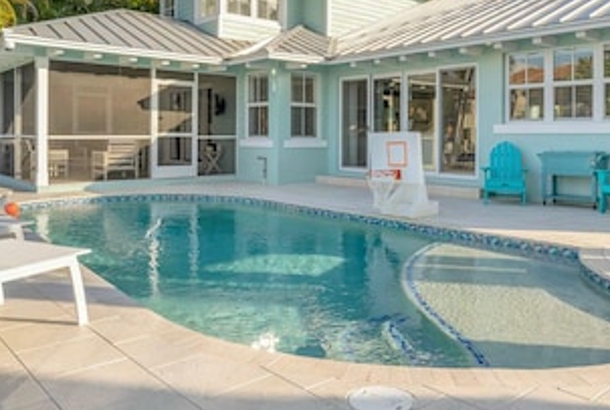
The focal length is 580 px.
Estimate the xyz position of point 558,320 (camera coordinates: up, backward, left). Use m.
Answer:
(-0.89, -4.64, -2.01)

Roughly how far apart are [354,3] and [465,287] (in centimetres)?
1067

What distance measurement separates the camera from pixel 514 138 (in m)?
10.1

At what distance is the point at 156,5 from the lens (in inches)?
790

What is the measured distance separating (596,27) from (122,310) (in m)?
7.54

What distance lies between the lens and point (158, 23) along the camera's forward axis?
13.6m

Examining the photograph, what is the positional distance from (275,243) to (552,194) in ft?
16.1

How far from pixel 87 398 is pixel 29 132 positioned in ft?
34.8

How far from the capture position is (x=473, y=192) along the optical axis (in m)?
10.6

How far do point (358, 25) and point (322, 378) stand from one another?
12863 mm

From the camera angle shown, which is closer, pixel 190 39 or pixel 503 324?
pixel 503 324

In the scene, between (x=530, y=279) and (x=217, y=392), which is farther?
(x=530, y=279)

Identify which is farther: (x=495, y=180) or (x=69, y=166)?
(x=69, y=166)

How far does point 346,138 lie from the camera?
1320cm

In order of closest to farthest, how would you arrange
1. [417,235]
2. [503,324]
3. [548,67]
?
[503,324], [417,235], [548,67]

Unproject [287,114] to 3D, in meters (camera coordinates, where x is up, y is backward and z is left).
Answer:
(2.08, -12.84, 0.38)

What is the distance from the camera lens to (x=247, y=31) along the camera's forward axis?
13884 millimetres

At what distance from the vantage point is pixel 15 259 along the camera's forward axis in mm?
3631

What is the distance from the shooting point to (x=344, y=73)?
12.9 metres

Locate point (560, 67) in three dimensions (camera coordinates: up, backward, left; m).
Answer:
(2.33, -9.45, -4.32)

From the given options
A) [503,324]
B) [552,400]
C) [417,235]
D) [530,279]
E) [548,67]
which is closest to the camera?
[552,400]

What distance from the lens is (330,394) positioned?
2.89 m

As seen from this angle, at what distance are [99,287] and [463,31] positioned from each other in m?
7.94
